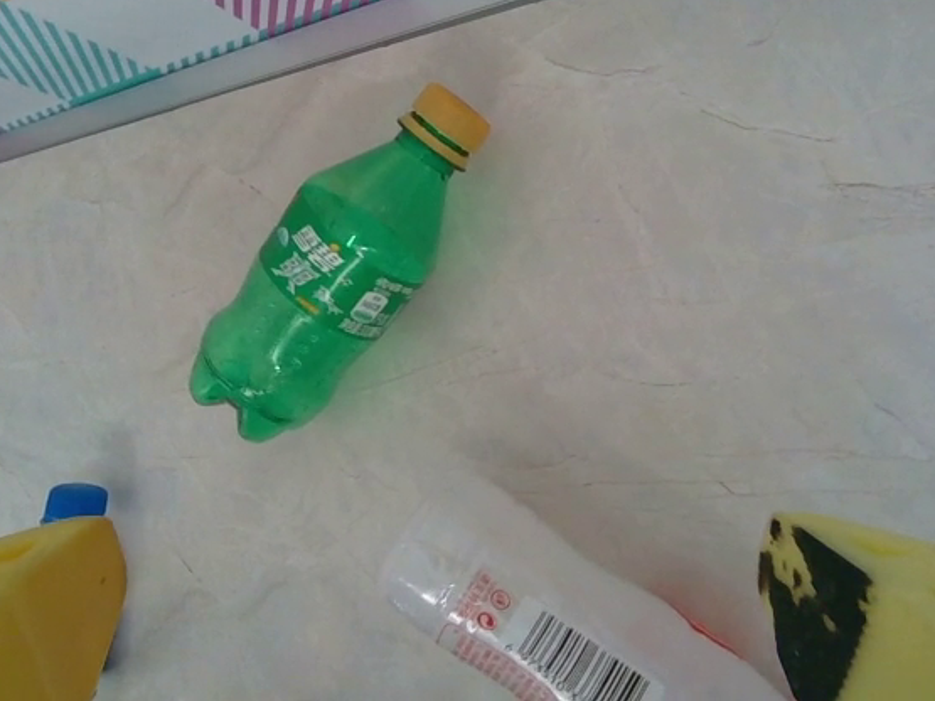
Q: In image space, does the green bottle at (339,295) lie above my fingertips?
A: Yes.
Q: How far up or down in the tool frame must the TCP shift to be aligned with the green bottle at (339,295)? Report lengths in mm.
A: Down by 29 mm.
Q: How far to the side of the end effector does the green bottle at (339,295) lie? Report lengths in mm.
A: Left by 34 mm.
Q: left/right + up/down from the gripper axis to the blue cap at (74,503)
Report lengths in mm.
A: Left by 193 mm / down by 182 mm.
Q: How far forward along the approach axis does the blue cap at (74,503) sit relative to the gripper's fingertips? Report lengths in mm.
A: 201 mm.
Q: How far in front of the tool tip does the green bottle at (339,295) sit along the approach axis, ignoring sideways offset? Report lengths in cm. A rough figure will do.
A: 14 cm.
